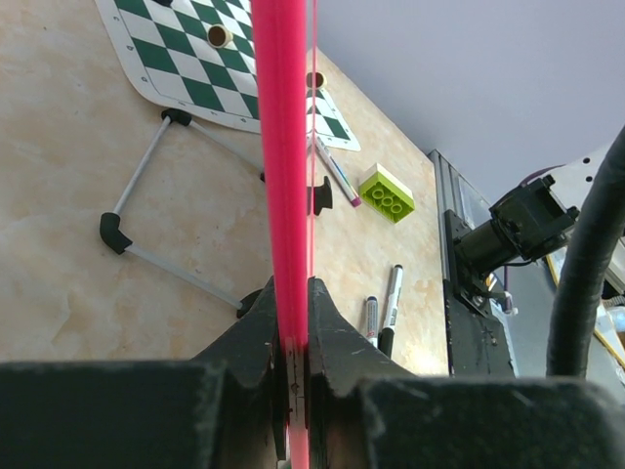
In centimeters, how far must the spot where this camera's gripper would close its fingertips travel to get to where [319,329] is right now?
4.9

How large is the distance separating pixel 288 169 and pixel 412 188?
0.606 metres

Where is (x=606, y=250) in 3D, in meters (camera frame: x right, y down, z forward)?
(0.058, 0.003, 0.085)

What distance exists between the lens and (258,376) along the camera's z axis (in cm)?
7.2

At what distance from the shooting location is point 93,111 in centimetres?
28.8

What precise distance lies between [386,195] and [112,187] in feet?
1.072

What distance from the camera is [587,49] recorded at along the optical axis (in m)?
0.710

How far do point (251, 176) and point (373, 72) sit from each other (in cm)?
50.6

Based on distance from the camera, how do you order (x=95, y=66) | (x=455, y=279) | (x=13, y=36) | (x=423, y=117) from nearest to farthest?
(x=13, y=36) < (x=95, y=66) < (x=455, y=279) < (x=423, y=117)

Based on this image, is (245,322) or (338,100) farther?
(338,100)

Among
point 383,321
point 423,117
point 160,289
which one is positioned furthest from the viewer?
point 423,117

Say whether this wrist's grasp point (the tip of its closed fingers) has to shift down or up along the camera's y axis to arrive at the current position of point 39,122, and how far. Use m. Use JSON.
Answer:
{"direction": "up", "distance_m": 0.089}

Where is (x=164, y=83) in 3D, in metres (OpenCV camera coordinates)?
(-0.129, -0.131, 0.360)

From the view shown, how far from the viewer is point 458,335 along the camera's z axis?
474 mm

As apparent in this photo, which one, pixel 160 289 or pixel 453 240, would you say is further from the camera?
pixel 453 240

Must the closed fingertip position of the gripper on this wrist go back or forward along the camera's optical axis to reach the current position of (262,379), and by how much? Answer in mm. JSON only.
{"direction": "back", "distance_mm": 77}

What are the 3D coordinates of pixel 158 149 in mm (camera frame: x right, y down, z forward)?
(-116, -64, 312)

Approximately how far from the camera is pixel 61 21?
0.315 metres

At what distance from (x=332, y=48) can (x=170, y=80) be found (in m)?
0.478

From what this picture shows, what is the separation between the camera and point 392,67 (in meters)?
0.773

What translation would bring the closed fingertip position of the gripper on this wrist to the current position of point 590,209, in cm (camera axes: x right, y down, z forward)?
(6.0, -2.4, -6.6)

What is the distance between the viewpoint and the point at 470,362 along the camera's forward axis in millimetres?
455

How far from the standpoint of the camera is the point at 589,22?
0.688m

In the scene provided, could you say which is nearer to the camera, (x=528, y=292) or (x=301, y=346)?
(x=301, y=346)

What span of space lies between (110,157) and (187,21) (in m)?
0.252

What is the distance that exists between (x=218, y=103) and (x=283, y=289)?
360mm

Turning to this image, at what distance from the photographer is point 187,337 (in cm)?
24.3
